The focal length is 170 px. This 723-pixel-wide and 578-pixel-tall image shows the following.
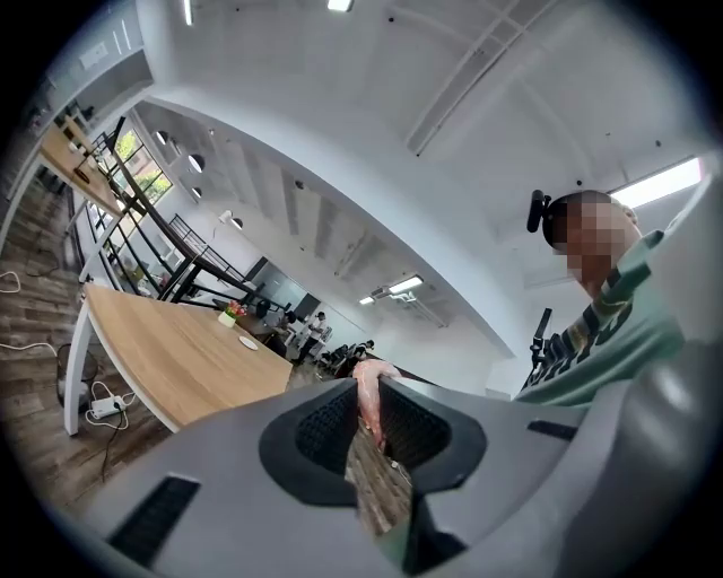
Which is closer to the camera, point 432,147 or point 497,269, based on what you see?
point 432,147

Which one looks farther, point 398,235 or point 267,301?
point 267,301

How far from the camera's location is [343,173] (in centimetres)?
144.2

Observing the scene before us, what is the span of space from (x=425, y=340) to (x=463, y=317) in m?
1.208

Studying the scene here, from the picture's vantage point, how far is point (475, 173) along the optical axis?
1616mm

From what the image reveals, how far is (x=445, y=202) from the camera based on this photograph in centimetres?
180.5

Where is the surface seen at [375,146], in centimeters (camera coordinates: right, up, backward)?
(12.0, 173.2, -166.3)

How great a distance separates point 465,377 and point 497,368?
0.780 m

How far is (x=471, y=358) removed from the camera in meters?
2.796

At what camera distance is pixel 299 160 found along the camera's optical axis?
51.38 inches

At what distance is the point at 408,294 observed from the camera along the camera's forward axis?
3784 millimetres

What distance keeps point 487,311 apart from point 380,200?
169.6 centimetres

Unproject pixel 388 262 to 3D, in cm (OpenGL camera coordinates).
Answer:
(59.9, 77.4, -445.8)

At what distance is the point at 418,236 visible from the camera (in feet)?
5.150

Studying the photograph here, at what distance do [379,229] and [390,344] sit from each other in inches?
192.34

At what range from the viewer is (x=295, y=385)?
9.656 feet

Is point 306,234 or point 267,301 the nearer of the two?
point 267,301

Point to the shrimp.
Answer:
[367, 397]
